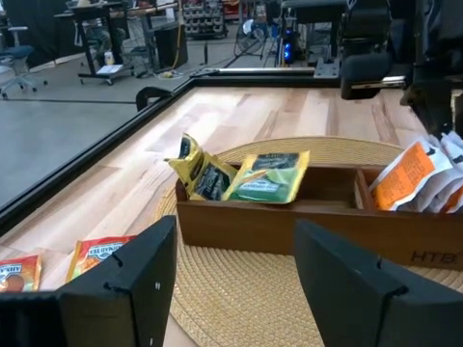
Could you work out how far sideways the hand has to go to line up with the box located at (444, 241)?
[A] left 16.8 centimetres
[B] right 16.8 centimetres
[B]
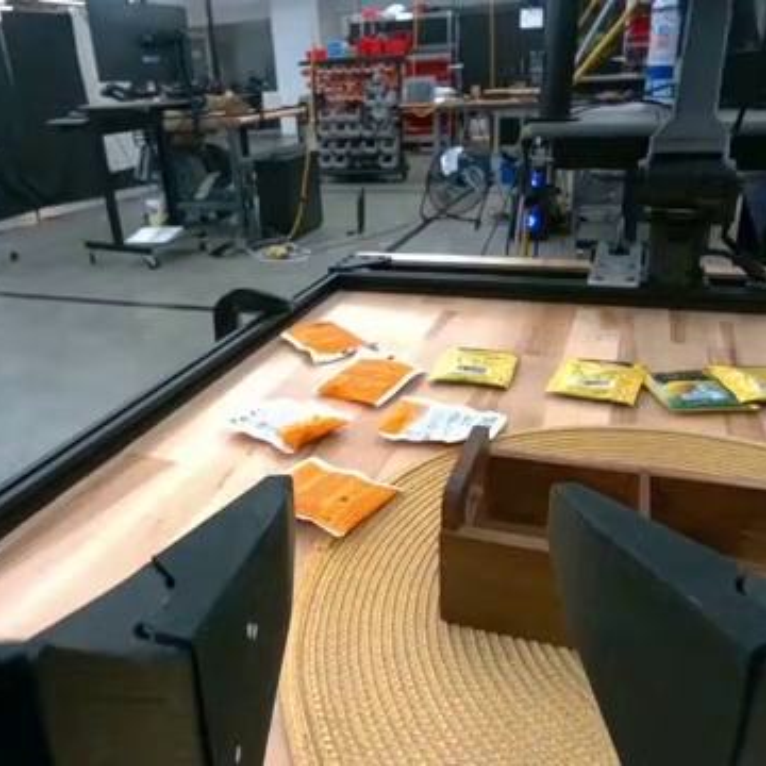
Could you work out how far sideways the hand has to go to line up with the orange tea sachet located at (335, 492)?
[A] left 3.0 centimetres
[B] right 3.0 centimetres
[A]
